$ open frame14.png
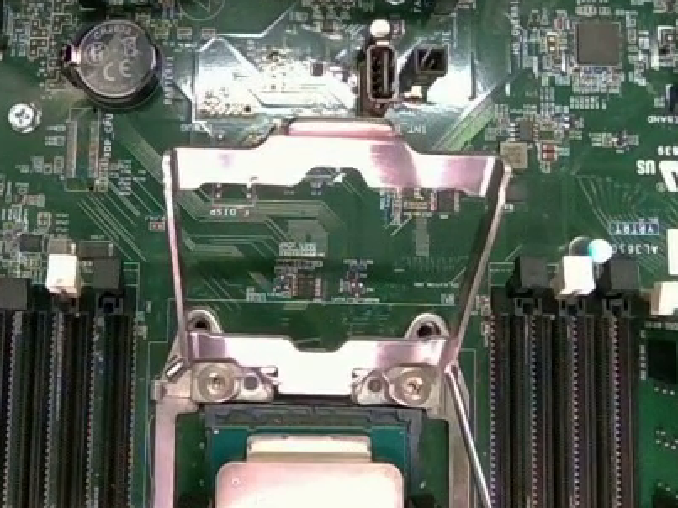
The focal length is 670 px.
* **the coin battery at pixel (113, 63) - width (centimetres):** 2.3
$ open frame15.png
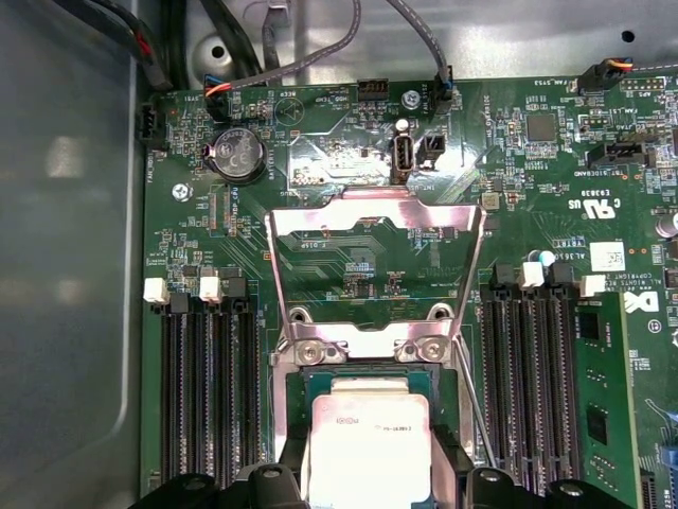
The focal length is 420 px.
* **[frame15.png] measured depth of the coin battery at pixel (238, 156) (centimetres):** 16.7
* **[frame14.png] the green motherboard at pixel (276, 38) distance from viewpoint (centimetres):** 17.2
